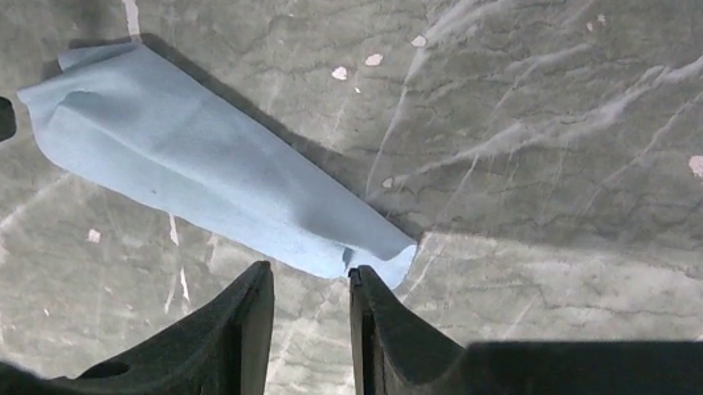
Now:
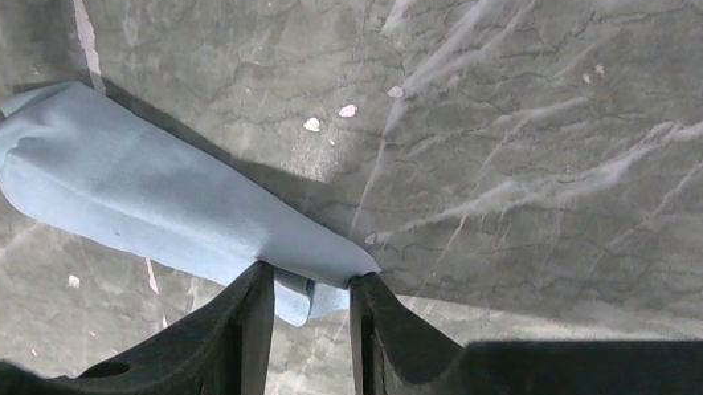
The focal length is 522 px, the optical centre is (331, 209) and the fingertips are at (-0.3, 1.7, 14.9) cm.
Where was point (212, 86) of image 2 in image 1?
[247, 38]
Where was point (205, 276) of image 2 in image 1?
[233, 237]
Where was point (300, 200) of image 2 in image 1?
[324, 146]
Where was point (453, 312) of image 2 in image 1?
[462, 251]
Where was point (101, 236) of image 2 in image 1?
[135, 193]
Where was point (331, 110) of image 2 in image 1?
[358, 59]
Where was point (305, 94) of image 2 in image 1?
[334, 45]
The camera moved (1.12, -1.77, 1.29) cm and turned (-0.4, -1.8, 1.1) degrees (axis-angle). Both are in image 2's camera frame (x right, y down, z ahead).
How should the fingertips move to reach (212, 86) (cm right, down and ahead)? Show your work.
In image 1: (247, 38)
Lens distortion: small
Corrected for the turn = (247, 38) rotated by (0.4, 1.8, -1.1) degrees = (260, 36)
Shift in y = 36 - 86 = -50 px
Pixels from centre = 36 - 209 = -173 px
Depth = (focal length · move down - pixels from centre · move ahead) / shift = (522 · (-1.77) - (-173) · 1.29) / (-50) = (-923.94 - (-223.17)) / (-50) = -700.77 / (-50) = 14.0 cm
Right of the camera = (x - centre x) · depth / focal length = (212 - 331) · 14.0 / 522 = -3.2 cm
Down from the camera = (y - centre y) · depth / focal length = (86 - 209) · 14.0 / 522 = -3.3 cm
Offset = (right, down, depth) - fingertips = (-3.2, -3.3, 14.0) - (-0.3, 1.7, 14.9) = (-2.9, -5.0, -0.9) cm
Between the fingers? no
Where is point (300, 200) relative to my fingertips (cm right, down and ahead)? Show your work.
In image 1: (324, 146)
Lens distortion: small
Corrected for the turn = (324, 146) rotated by (0.4, 1.8, -1.1) degrees = (339, 142)
Shift in y = 142 - 200 = -58 px
Pixels from centre = 142 - 209 = -67 px
Depth = (focal length · move down - pixels from centre · move ahead) / shift = (522 · (-1.77) - (-67) · 1.29) / (-58) = (-923.94 - (-86.43)) / (-58) = -837.51 / (-58) = 14.4 cm
Right of the camera = (x - centre x) · depth / focal length = (300 - 331) · 14.4 / 522 = -0.9 cm
Down from the camera = (y - centre y) · depth / focal length = (200 - 209) · 14.4 / 522 = -0.2 cm
Offset = (right, down, depth) - fingertips = (-0.9, -0.2, 14.4) - (-0.3, 1.7, 14.9) = (-0.6, -1.9, -0.5) cm
Between the fingers? maybe
